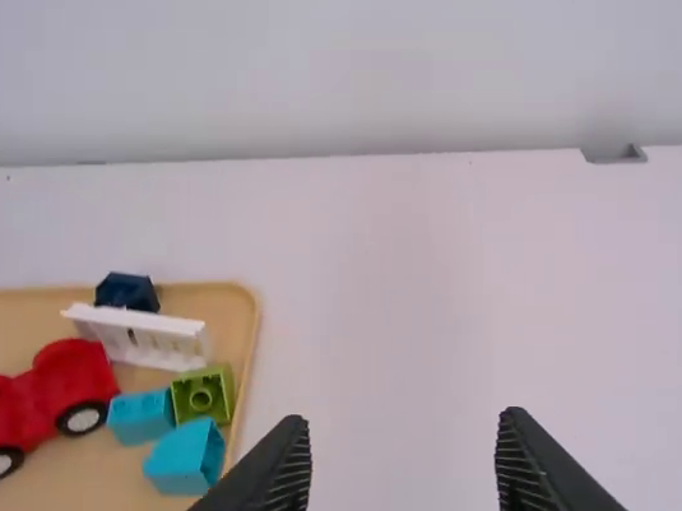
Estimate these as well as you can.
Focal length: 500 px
Q: Relative move from jaws to the teal block seen at x=182, y=464 (centimetres)?
A: 11.8 cm left; 14.4 cm down; 12.0 cm forward
